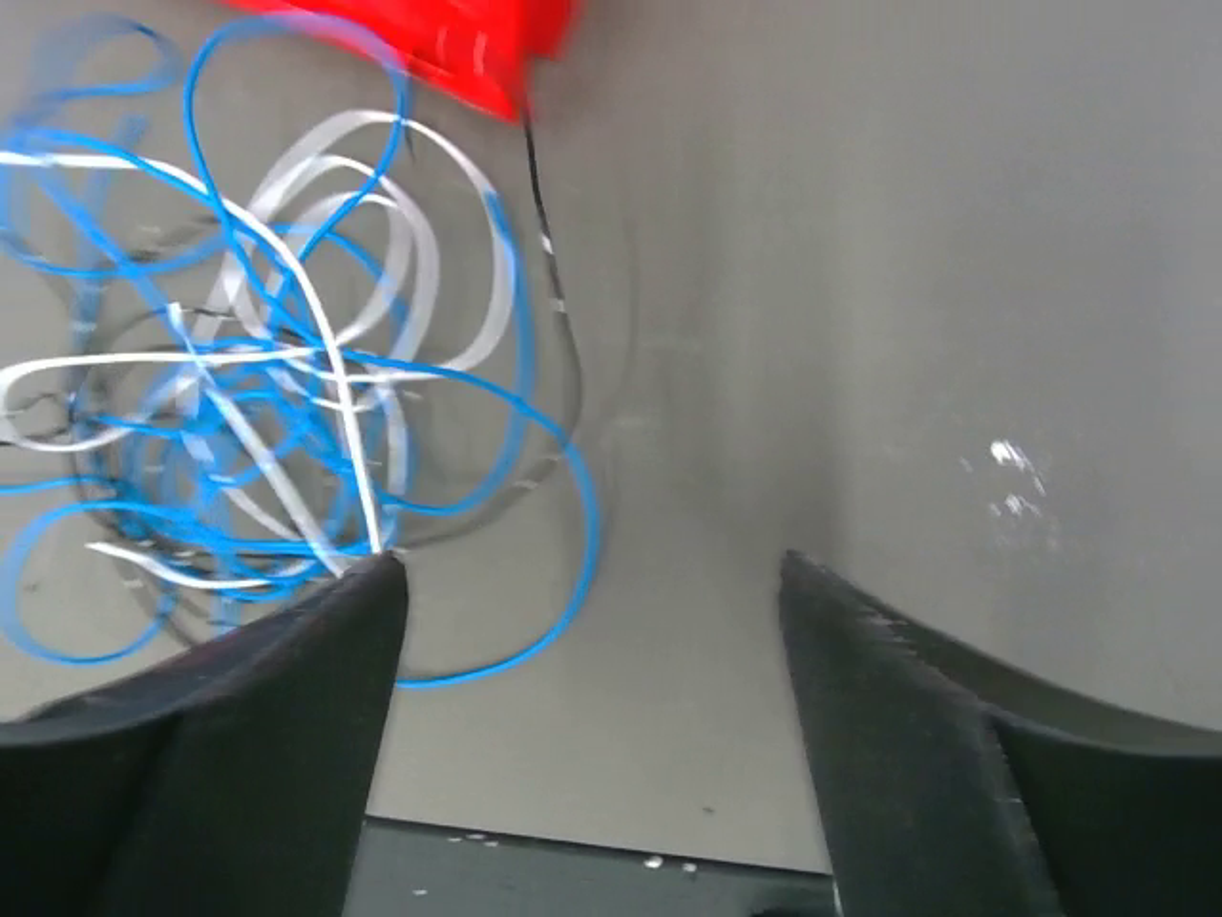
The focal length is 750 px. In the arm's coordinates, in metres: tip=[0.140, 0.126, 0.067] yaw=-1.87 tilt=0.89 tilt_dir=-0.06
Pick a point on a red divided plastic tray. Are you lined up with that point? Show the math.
Red divided plastic tray: at (464, 46)
Going straight down, the gripper lands at: (656, 533)
Gap right in the picture ≈ -0.039 m
Gap up in the picture ≈ 0.119 m
Picture right, in the arm's axes = (cos(yaw), sin(yaw)) = (cos(-1.87), sin(-1.87)) = (-0.295, -0.956)
Picture up, in the arm's axes = (-sin(yaw), cos(yaw)) = (0.956, -0.295)
Move = gap right · picture right + gap up · picture up = -0.039 · (-0.295, -0.956) + 0.119 · (0.956, -0.295) = (0.125, 0.002) m
Target = tip + move = (0.140, 0.126) + (0.125, 0.002) = (0.265, 0.128) m
Distance to move = √(0.125² + 0.002²) = 0.125 m
Lined up (within 0.02 m)? 0.125 ≥ 0.02, so no
